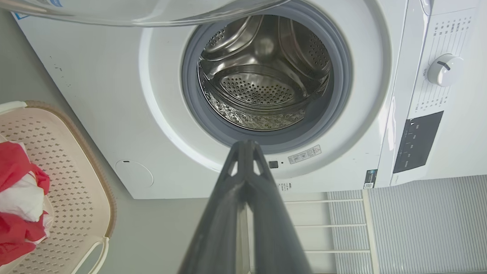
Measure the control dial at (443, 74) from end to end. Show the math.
Real span ≈ 5.6 cm
Opposite edges: (439, 85), (451, 54)
Span in pixels = sqrt((451 - 439)^2 + (85 - 54)^2) = 33 px
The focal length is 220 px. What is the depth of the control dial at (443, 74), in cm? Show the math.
Distance from the camera = focal length * real span / span in pixels = 220 * 5.6 / 33 = 37.3 cm
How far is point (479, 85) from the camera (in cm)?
42.7
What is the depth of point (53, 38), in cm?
41.5
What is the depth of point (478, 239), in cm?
124.6
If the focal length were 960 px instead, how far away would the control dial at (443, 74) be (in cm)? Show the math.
Distance from the camera = focal length * real span / span in pixels = 960 * 5.6 / 33 = 162.9 cm
